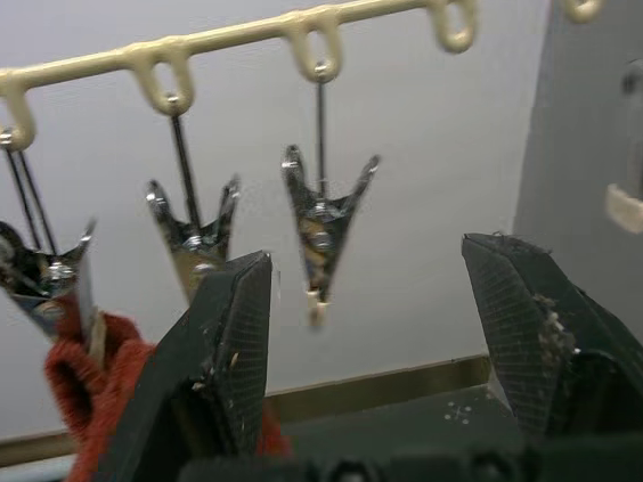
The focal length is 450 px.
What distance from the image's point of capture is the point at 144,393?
0.208ft

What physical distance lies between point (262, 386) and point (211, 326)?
0.021 m

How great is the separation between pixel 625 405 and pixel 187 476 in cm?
6.0

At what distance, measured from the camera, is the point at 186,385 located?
0.064 m

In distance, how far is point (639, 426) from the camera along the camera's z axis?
0.060m

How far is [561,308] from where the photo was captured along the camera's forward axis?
0.225 ft

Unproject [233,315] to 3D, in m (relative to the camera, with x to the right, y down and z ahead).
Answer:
(-0.015, 0.012, 0.076)

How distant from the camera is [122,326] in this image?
189 millimetres

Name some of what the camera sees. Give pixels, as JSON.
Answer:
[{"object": "clip", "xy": [38, 270]}]

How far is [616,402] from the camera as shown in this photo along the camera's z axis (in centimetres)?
6.2

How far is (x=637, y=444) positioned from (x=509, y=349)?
32 mm

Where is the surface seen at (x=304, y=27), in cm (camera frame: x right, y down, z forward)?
(-0.7, -9.2, 19.0)

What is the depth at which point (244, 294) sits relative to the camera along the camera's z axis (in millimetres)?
82

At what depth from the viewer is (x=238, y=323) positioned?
0.253ft
